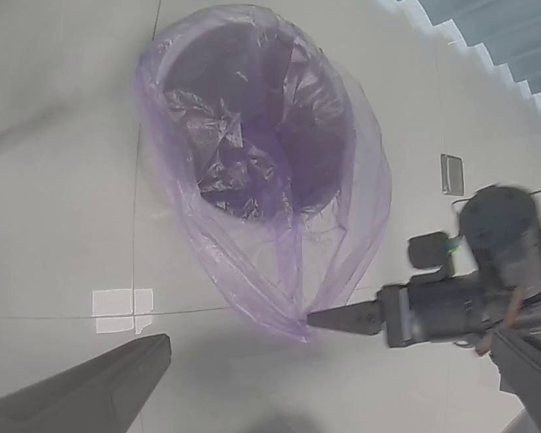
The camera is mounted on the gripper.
- What is the distance between point 10,249 and point 153,415, measured point to point?
Options: 0.318 m | 0.204 m
- 0.318 m
- Find the distance between point 10,249 and the camera.
Options: 0.698 m | 0.414 m
- 0.414 m
- point 76,194 further from lens than point 445,366
Options: No | Yes
- No
- Find the distance between point 26,268 and the camera.
Options: 0.423 m | 0.126 m | 0.069 m | 0.231 m
- 0.423 m
- What is the depth value of point 153,415?
Options: 0.110 m | 0.498 m | 0.301 m | 0.182 m
- 0.498 m
